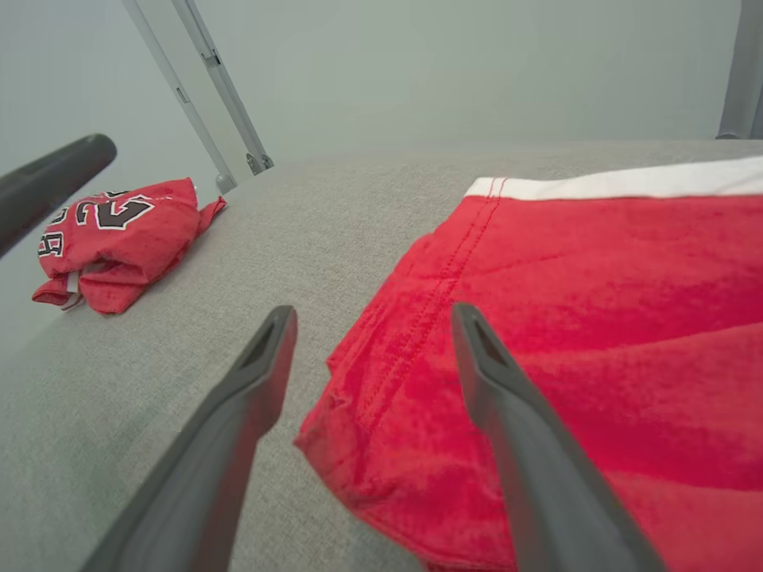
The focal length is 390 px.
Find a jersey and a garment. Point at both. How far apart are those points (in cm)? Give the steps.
Jersey: pixel (113, 238), depth ≈ 33.2 cm
Garment: pixel (644, 318), depth ≈ 11.7 cm
Difference in the image plane ≈ 30.1 cm
Depth difference = 33.2 - 11.7 = 21.5 cm
Distance = √(difference in the image plane² + depth difference²) = √(30.1² + 21.5²) = 37.0 cm
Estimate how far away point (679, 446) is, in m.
0.10
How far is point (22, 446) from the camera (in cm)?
27.1
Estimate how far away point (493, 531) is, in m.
0.10
